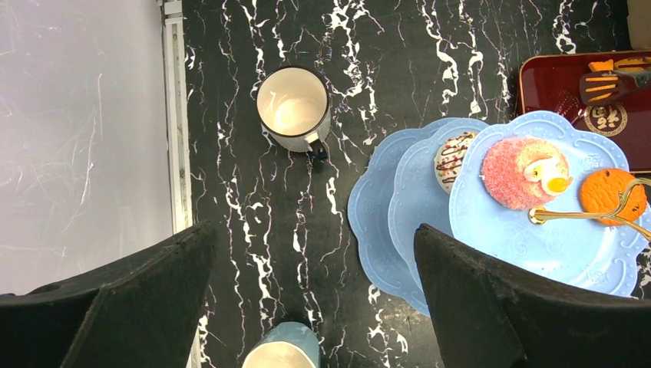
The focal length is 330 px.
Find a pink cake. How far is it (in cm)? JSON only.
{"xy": [525, 169], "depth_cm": 22.6}
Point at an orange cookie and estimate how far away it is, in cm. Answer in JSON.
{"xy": [606, 182], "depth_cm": 24.9}
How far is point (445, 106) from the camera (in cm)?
47.4
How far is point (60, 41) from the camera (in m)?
0.342
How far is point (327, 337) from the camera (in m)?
0.450
